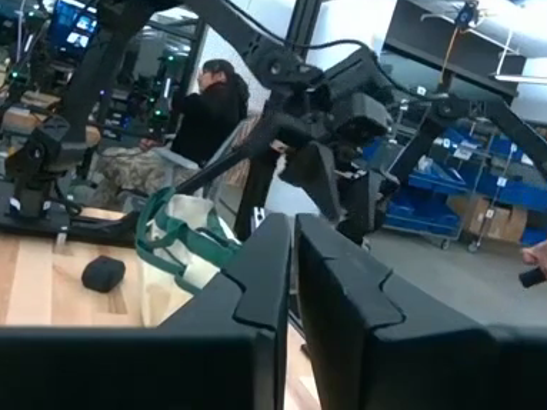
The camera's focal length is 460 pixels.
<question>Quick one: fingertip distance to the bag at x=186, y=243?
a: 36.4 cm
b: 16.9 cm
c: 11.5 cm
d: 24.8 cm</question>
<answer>a</answer>
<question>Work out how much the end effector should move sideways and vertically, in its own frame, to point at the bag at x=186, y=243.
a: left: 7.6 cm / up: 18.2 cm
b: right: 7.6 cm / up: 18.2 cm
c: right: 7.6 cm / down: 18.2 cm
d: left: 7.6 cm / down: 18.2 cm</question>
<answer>d</answer>
